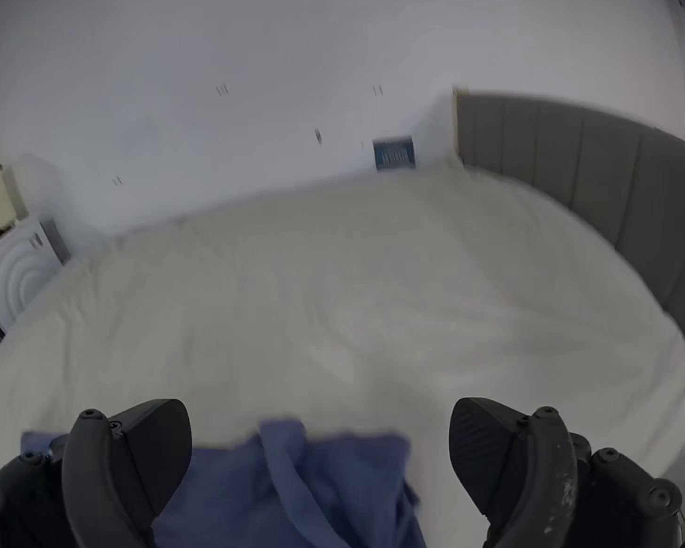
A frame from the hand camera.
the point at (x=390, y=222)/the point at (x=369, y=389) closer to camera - the point at (x=369, y=389)
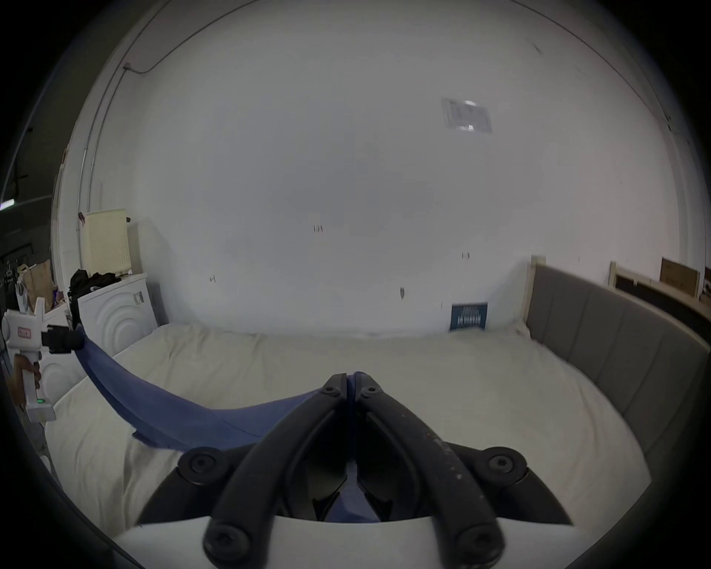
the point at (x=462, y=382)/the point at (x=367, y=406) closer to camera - the point at (x=367, y=406)
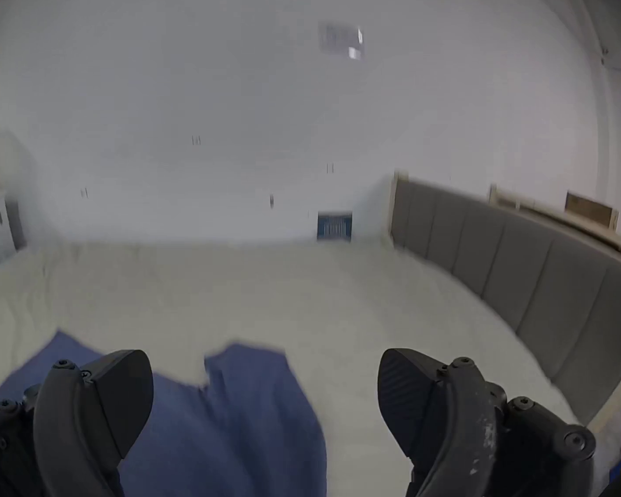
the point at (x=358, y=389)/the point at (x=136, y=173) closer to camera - the point at (x=358, y=389)
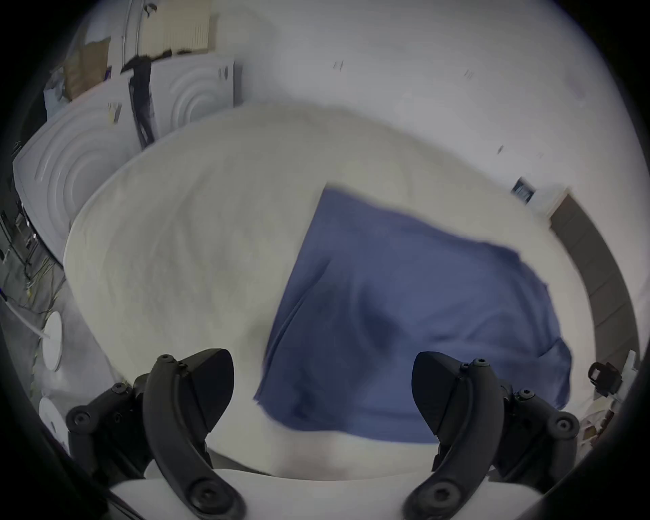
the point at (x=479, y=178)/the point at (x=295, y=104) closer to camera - the point at (x=479, y=178)
